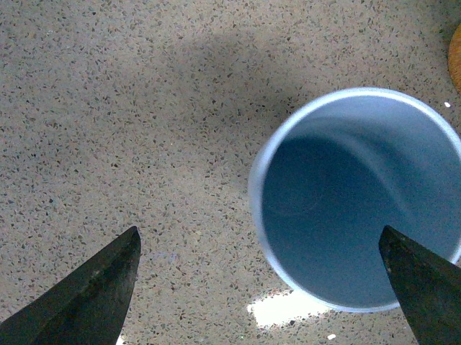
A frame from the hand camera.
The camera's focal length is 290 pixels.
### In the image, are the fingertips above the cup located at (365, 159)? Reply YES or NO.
NO

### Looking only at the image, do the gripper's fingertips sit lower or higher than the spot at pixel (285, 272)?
higher

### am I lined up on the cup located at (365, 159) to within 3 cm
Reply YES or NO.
NO

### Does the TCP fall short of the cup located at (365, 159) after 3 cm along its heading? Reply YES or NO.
YES

